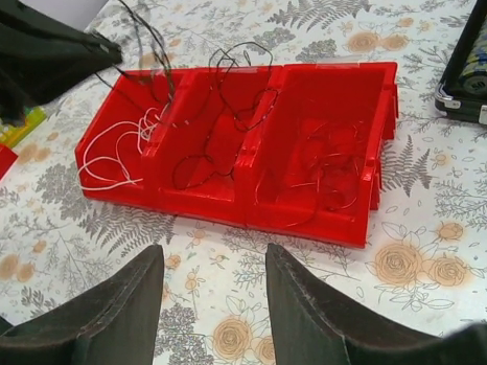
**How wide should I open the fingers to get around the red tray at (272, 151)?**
I'd say 0.181 meters.

